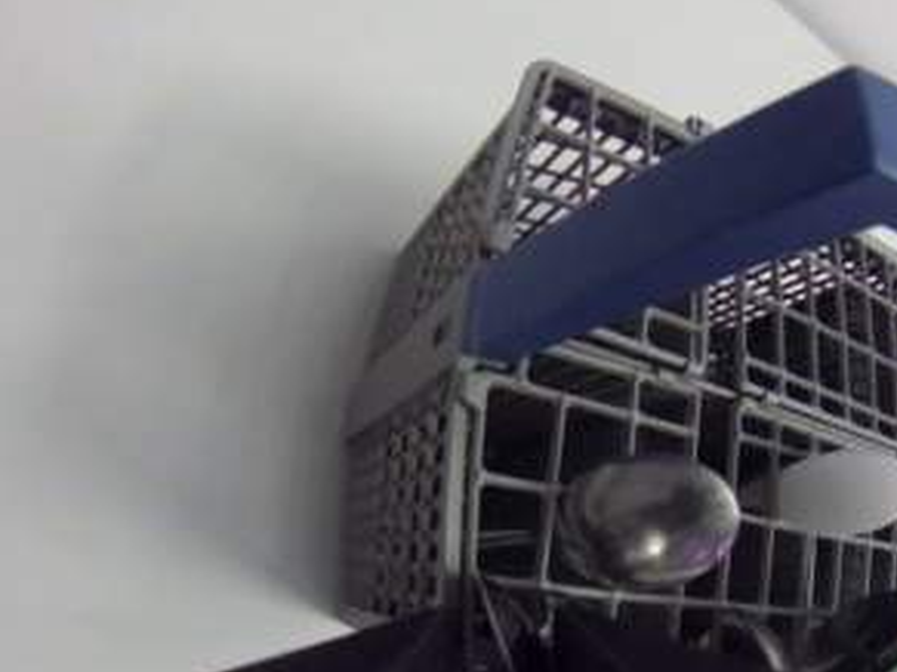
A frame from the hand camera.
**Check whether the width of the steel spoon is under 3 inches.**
Yes.

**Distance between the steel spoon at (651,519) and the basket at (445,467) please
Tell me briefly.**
The steel spoon and the basket are 1.5 inches apart.

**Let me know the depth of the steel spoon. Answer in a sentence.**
The distance from the camera to the steel spoon is 4.8 inches.

